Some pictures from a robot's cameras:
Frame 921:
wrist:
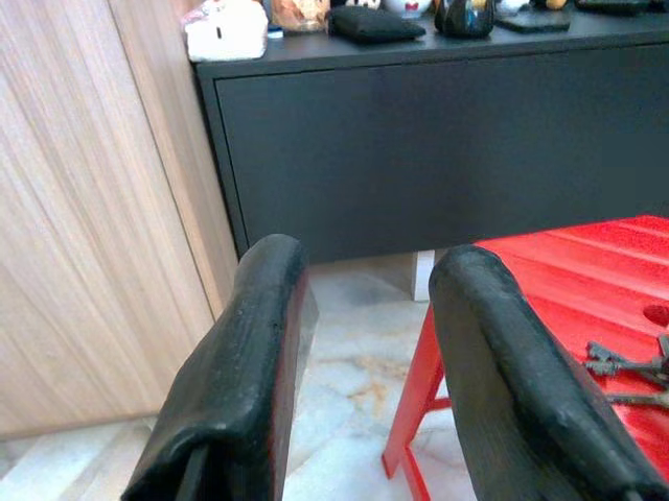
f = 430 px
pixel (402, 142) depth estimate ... 24.9 inches.
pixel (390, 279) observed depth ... 40.5 inches.
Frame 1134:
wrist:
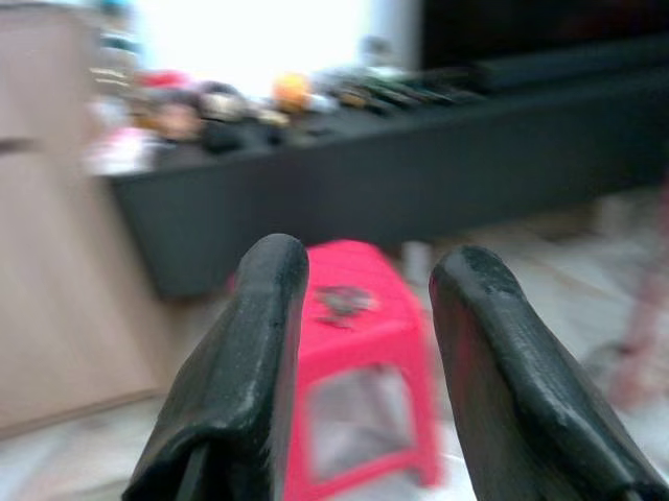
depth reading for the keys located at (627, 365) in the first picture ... 11.1 inches.
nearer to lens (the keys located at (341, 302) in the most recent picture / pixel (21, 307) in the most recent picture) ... The keys located at (341, 302) in the most recent picture.
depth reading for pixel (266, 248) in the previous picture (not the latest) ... 3.9 inches.
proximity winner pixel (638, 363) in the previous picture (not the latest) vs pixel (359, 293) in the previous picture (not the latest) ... Pixel (638, 363) in the previous picture (not the latest).
